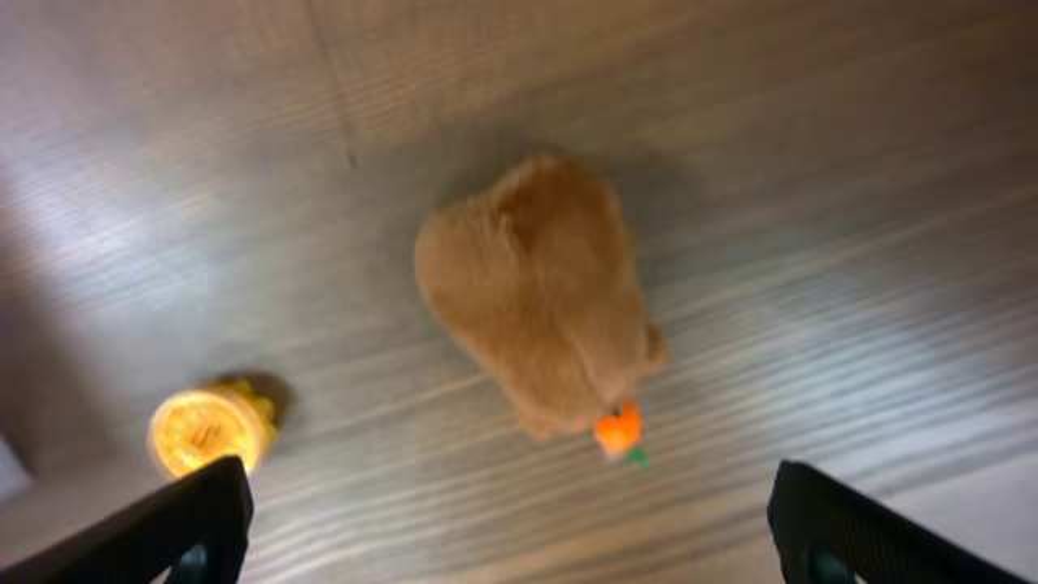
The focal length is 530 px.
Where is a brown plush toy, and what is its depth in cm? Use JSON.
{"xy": [524, 257], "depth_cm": 18.3}
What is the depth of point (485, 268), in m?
0.181
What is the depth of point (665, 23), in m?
0.235
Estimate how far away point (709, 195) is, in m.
0.250
